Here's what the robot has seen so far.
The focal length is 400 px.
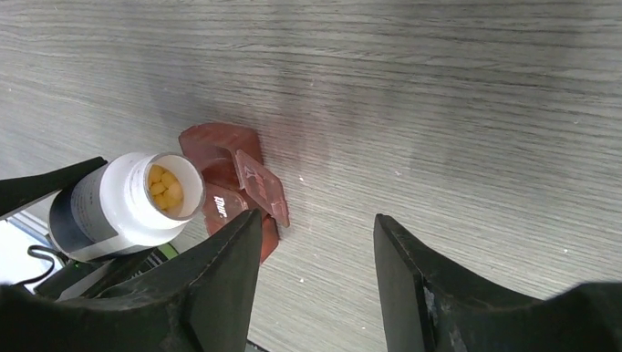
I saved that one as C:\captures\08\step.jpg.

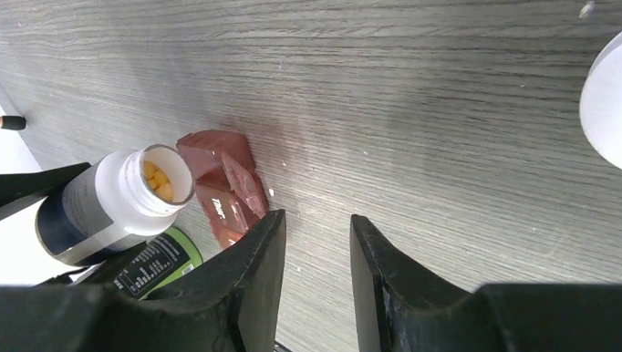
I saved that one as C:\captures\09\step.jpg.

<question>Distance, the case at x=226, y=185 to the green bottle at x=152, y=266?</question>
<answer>17.0 centimeters</answer>
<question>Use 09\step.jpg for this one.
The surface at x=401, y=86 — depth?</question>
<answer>14.0 centimeters</answer>
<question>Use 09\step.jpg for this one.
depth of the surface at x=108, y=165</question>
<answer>20.1 centimeters</answer>
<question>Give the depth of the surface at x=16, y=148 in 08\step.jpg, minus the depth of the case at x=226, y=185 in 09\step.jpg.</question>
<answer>23.4 centimeters</answer>
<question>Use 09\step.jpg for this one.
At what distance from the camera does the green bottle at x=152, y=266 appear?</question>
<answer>34.5 centimeters</answer>
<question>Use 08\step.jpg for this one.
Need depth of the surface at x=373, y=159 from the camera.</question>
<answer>17.3 centimeters</answer>
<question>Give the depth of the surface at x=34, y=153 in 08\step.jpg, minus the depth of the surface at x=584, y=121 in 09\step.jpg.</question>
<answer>33.6 centimeters</answer>
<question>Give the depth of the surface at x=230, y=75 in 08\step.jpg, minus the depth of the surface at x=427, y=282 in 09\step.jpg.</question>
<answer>11.4 centimeters</answer>
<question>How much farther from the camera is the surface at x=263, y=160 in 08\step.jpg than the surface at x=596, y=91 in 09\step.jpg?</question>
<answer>12.4 centimeters</answer>
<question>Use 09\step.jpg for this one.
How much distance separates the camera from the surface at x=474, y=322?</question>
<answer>3.7 centimeters</answer>
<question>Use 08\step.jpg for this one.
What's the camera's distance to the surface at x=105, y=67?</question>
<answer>25.8 centimeters</answer>
